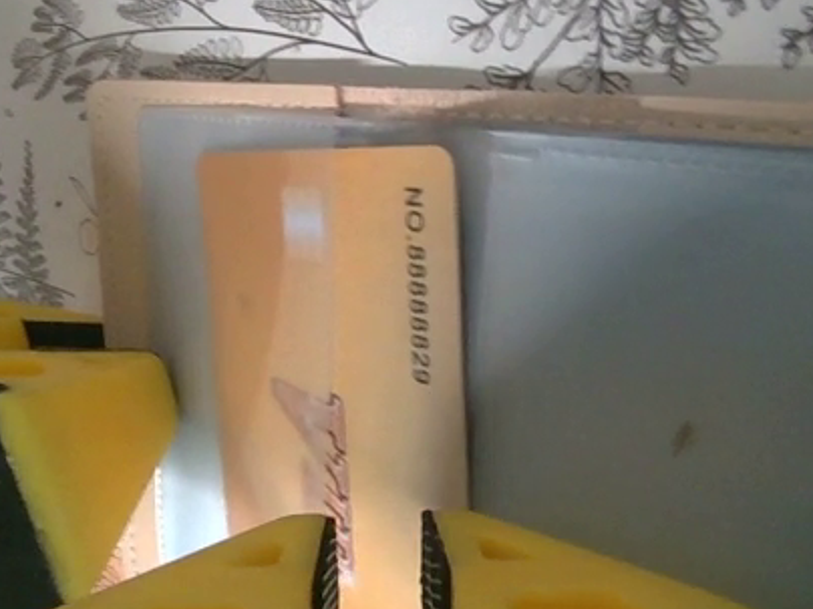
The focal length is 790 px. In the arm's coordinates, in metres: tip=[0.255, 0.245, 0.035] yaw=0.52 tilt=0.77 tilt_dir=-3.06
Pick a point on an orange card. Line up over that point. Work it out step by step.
Orange card: pixel (324, 310)
Where the gripper would land: (446, 507)
Offset right in the picture: about -0.021 m
Offset up in the picture: about 0.024 m
Picture right, in the arm's axes = (cos(yaw), sin(yaw)) = (cos(0.52), sin(0.52)) = (0.868, 0.497)
Picture up, in the arm's axes = (-sin(yaw), cos(yaw)) = (-0.497, 0.868)
Move = offset right * picture right + offset up * picture up = -0.021 * (0.868, 0.497) + 0.024 * (-0.497, 0.868) = (-0.030, 0.010) m
Target = tip + move = (0.255, 0.245) + (-0.030, 0.010) = (0.225, 0.255) m
Length of the move = sqrt((-0.030)^2 + 0.010^2) = 0.032 m
Lined up already (within 0.02 m)? 0.032 >= 0.02, so no
